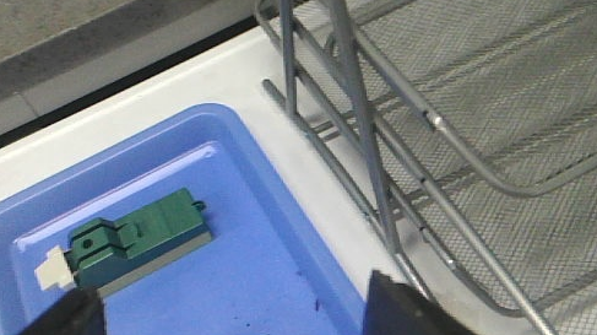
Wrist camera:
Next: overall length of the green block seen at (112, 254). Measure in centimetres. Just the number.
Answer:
11.4
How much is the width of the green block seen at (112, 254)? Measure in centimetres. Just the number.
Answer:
4.9
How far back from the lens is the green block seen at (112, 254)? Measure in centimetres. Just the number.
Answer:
45.9
